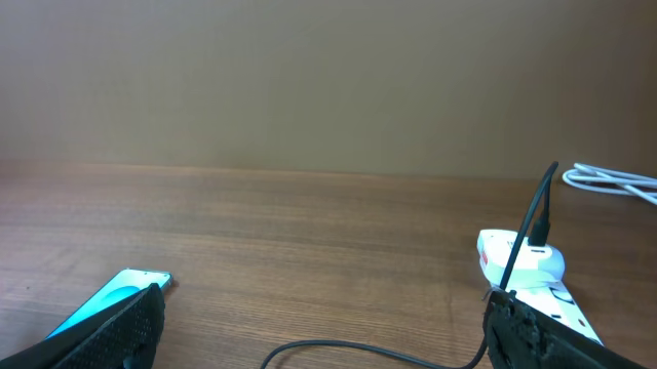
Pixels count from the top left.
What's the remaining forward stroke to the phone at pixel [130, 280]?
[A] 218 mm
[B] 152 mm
[A]
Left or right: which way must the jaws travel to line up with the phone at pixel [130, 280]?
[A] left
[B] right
[A]
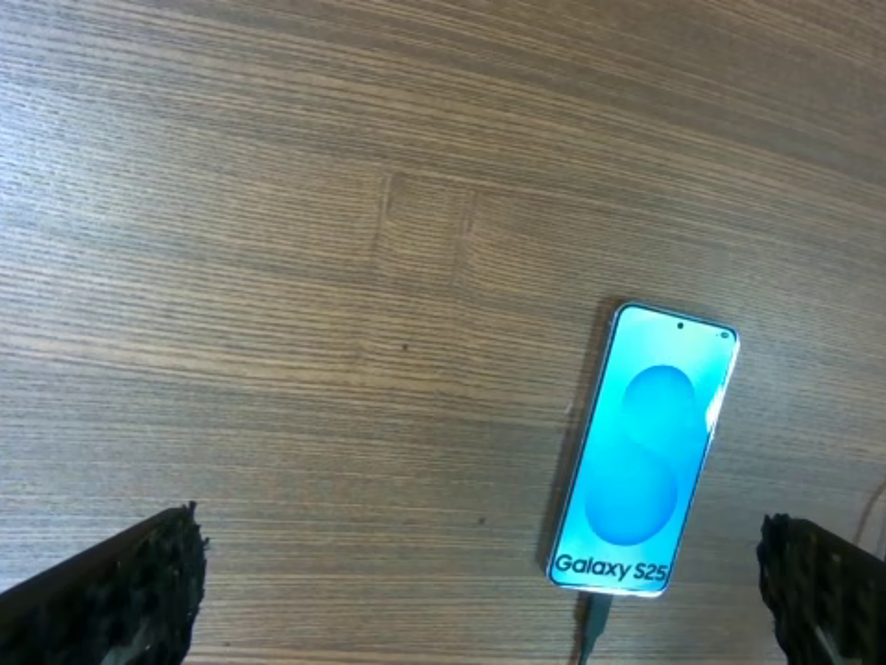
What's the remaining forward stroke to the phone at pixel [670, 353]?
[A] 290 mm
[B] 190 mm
[B]
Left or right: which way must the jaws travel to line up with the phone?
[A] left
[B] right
[B]
